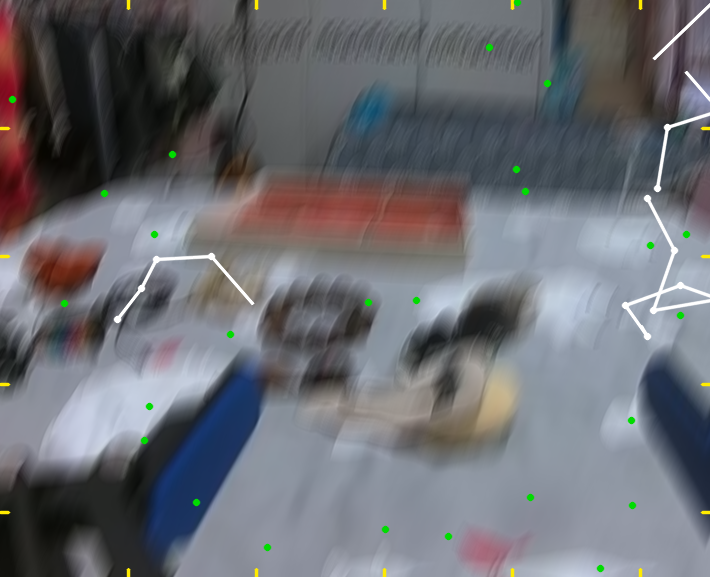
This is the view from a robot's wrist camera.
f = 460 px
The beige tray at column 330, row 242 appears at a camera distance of 49.9 cm.
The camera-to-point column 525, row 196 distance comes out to 177.4 cm.
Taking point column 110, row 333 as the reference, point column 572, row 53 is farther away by 285.5 cm.
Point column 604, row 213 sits 62.7 cm from the camera.
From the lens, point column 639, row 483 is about 20.3 cm away.
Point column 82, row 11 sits 149.3 cm from the camera.
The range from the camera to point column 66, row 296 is 42.6 cm.
